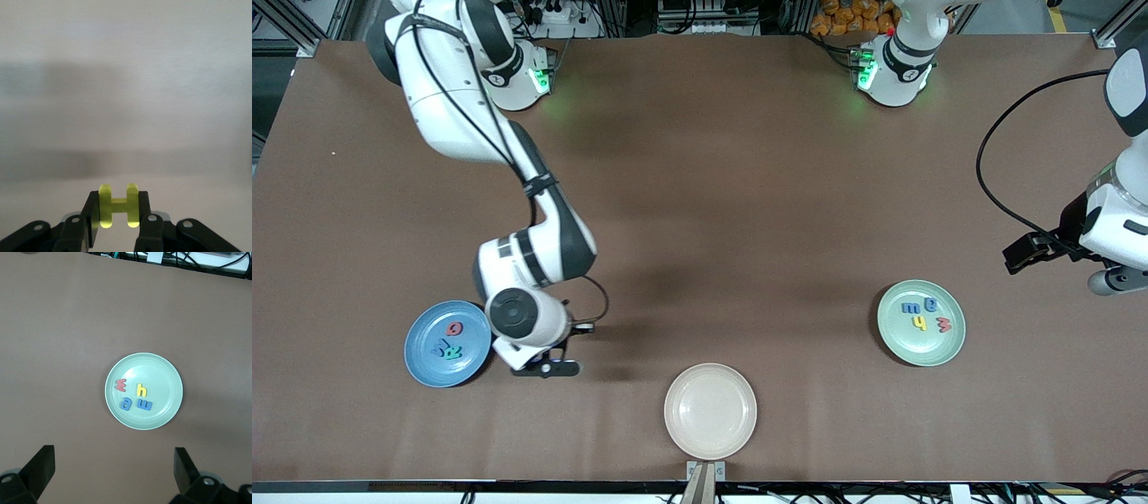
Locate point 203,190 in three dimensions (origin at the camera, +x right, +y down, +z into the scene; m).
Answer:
(0.097, 0.081, 0.251)

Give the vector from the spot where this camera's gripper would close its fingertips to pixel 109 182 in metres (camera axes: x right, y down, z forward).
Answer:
(-0.013, 0.006, 0.076)

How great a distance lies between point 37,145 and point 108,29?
0.473 feet

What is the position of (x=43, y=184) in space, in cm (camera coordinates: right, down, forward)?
(-9.4, 6.7, 23.5)

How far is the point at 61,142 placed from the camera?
0.739 ft

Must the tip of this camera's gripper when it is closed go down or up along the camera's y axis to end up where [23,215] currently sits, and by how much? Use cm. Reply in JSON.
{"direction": "down", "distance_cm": 4.6}

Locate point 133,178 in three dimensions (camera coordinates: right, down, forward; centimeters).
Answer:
(0.9, 6.3, 24.1)

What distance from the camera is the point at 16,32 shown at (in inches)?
7.77

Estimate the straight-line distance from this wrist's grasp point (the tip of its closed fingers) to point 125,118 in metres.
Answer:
0.091

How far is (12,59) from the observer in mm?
202

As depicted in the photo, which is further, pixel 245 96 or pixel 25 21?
pixel 245 96

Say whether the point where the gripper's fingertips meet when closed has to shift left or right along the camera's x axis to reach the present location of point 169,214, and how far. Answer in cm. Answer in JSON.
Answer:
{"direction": "right", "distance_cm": 6.1}

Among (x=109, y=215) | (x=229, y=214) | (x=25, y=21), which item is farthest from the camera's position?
(x=229, y=214)

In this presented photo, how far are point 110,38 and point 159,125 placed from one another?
0.343ft

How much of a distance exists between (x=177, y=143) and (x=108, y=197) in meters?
0.118

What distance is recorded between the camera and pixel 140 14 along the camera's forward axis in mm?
200

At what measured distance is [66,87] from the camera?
212 millimetres

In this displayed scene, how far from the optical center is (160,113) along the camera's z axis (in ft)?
0.737

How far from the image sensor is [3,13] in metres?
0.193

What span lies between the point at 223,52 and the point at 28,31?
0.200 meters

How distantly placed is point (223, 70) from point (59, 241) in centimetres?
21.8

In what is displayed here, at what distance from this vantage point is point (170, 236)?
106 millimetres

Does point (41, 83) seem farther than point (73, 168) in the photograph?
No

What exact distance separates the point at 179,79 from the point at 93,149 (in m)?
0.123

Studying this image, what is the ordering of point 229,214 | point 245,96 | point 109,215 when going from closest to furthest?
point 109,215 → point 245,96 → point 229,214

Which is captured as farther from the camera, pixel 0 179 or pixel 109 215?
pixel 0 179

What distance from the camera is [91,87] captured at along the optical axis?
0.700ft
